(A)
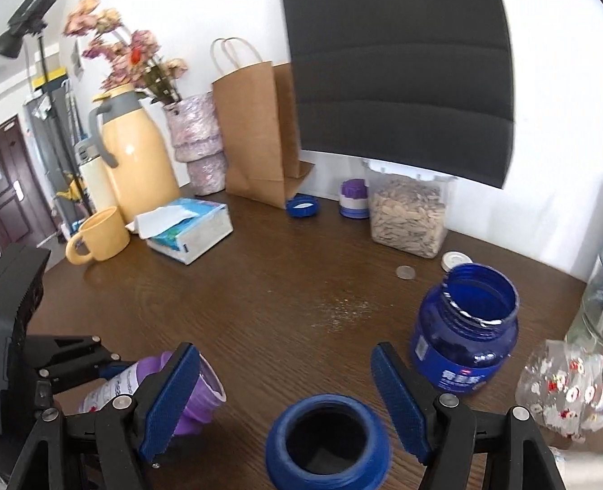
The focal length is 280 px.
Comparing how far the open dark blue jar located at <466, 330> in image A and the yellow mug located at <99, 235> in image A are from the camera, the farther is the yellow mug.
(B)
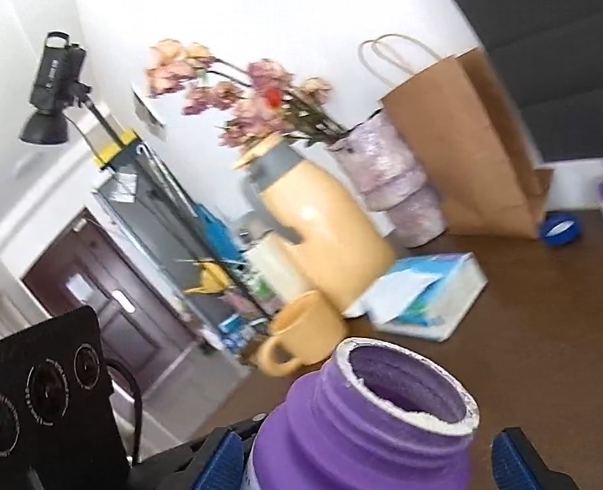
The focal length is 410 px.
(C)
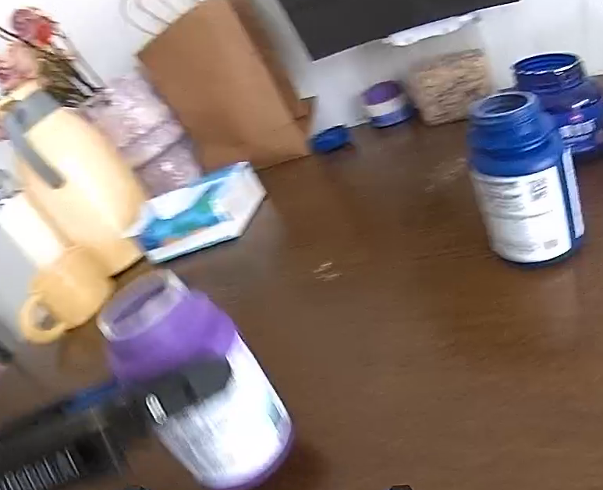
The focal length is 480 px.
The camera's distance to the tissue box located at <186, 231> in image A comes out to 365 mm.
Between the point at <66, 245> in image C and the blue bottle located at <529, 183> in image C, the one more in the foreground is the blue bottle located at <529, 183> in image C.
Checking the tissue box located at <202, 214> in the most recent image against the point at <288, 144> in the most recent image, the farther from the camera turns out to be the point at <288, 144> in the most recent image.
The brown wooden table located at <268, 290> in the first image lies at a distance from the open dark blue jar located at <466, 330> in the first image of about 221 mm.
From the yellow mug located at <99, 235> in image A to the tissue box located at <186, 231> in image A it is 220 mm.
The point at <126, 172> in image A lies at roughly 431 mm from the camera.
